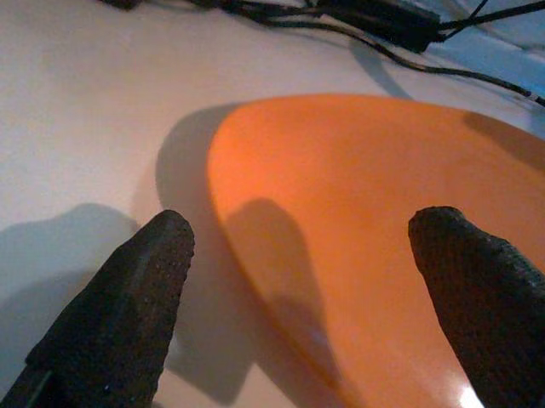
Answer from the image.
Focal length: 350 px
**The point at [62, 235] vs the point at [73, 133]: is the first one nearer the camera?**
yes

**Please tell me the depth of the point at [538, 167] as seen from the camera. I need it in cm. Tell me briefly.**
I'd say 21.3 cm.

**For the log: distance between the point at [343, 15] and the point at [62, 235] in cm? Tell me briefly.**
Somewhere around 36.7 cm.

**Depth of the point at [303, 60] from the viewer in cm? Tell me briefly.**
Maybe 27.9 cm.

**Please tell me the depth of the point at [81, 122] as seen from the camera. I need it in cm. Tell me briefly.**
The depth is 16.6 cm.

**the depth at the point at [94, 59] in cm? Tell me briefly.**
The camera is 20.7 cm from the point at [94, 59].

